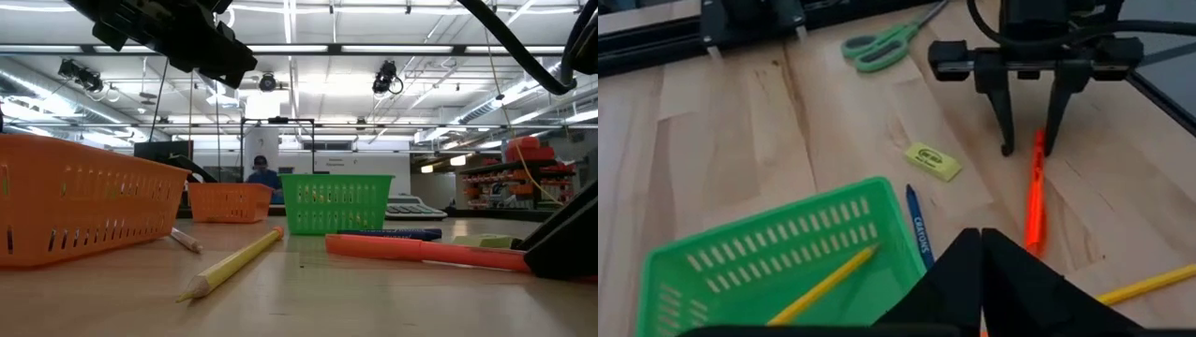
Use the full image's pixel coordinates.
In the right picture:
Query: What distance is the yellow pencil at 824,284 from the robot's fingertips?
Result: 18.2 cm.
